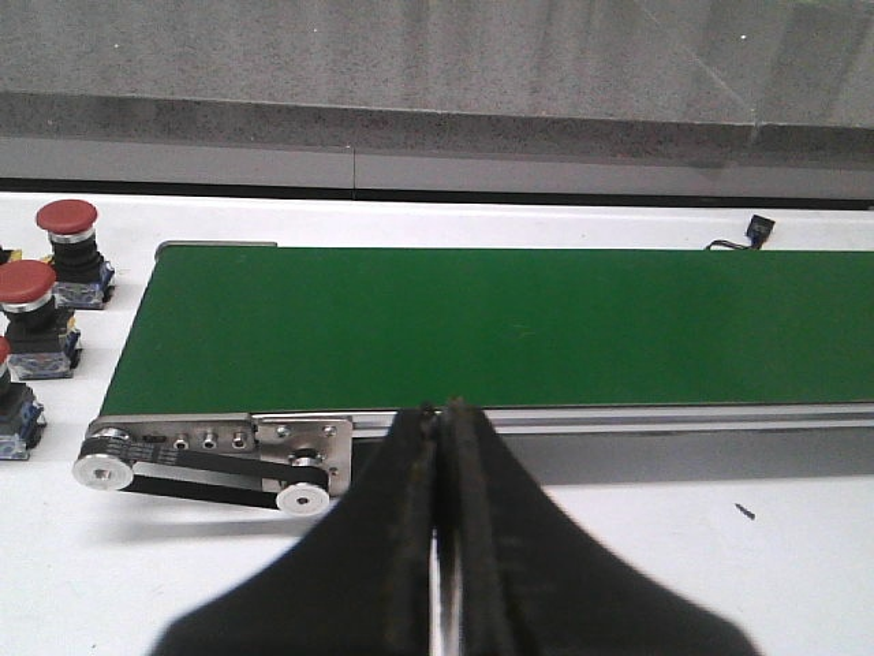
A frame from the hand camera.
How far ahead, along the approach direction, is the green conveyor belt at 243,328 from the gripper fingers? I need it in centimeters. 27.5
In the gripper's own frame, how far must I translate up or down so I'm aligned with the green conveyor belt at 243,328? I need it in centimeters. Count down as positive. 8.5
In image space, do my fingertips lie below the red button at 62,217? yes
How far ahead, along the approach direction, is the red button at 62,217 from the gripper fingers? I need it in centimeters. 35.7
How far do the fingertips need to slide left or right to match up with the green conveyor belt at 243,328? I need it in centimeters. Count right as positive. -11.2
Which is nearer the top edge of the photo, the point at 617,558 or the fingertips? the fingertips
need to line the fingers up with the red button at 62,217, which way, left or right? left
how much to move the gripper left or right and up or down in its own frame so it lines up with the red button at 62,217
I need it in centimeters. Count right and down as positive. -25.0, 3.7
